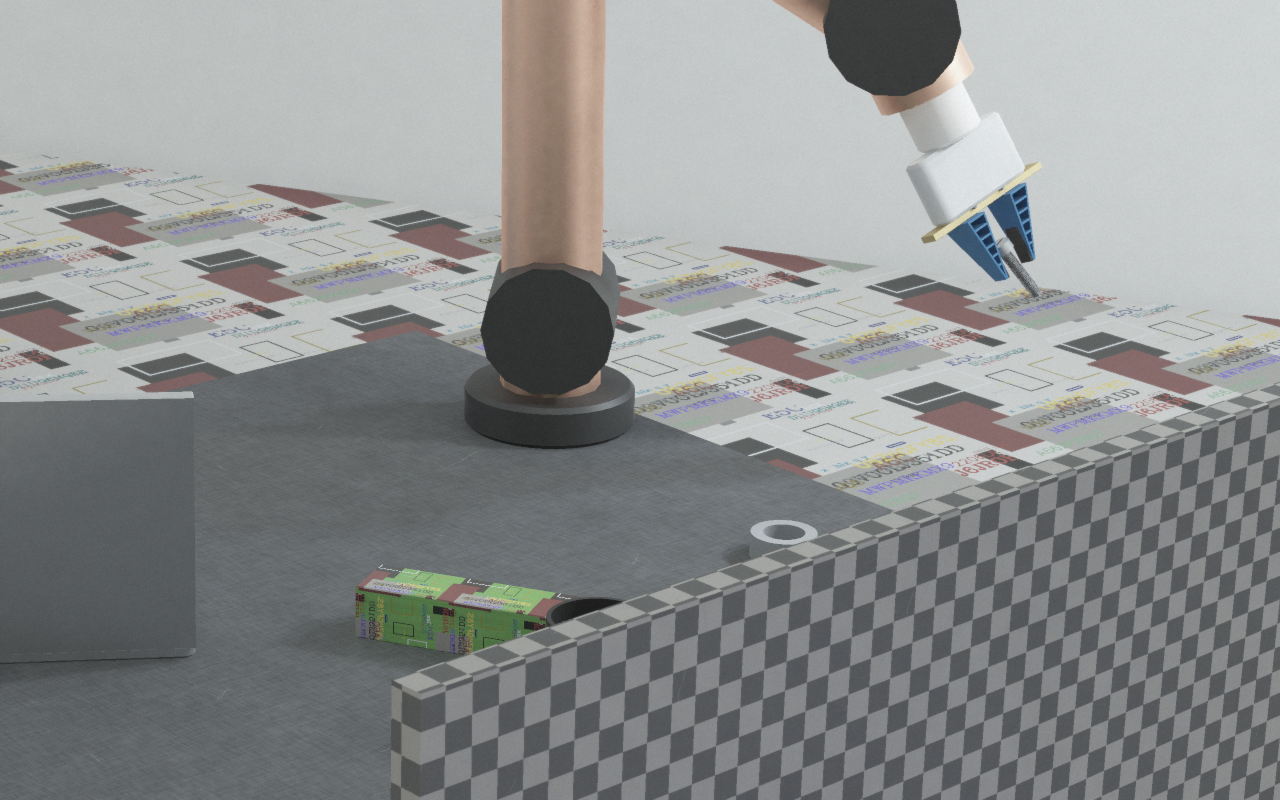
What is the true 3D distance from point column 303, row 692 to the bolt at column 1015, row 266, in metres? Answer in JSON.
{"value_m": 0.77}

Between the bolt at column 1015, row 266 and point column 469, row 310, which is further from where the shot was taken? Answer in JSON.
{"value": "point column 469, row 310"}

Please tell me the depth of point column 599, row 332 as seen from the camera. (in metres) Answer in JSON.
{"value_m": 2.54}

